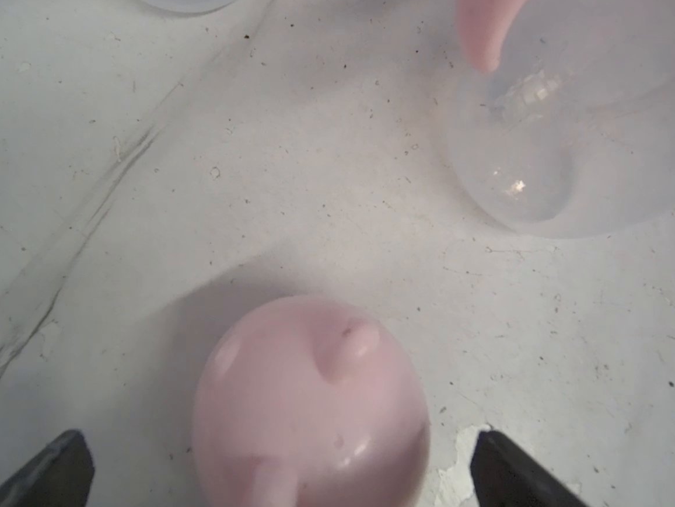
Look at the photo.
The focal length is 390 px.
> Find the left/right offset of the pink cap relative to the tips of the gripper.
4 mm right.
